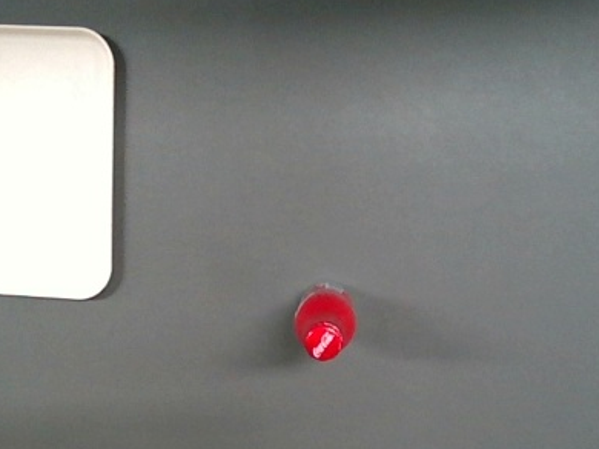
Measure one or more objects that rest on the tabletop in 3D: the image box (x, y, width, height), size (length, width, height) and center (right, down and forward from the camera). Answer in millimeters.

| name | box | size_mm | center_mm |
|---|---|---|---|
| red bottle | [293, 283, 63, 78] | [50, 42, 153] | [22, 80, 515] |

